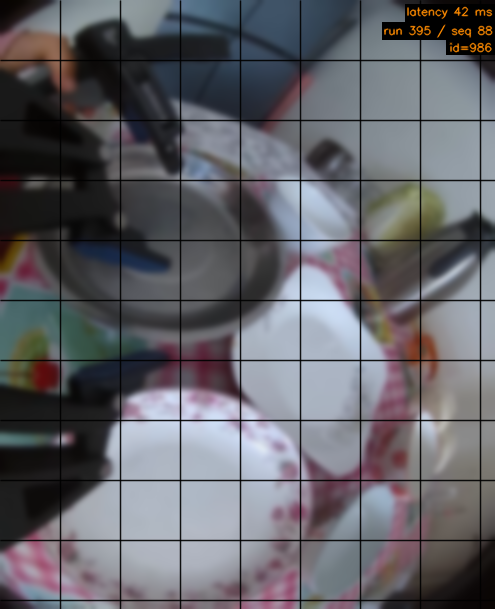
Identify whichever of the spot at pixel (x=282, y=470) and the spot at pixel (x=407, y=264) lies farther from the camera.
The spot at pixel (x=407, y=264).

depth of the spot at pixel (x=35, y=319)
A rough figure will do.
~12 cm.

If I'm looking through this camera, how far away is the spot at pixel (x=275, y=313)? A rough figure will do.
~20 cm.

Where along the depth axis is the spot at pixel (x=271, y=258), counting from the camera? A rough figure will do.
~22 cm.

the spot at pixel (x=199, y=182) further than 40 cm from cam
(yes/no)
No.

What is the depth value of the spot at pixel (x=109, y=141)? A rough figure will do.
~23 cm.

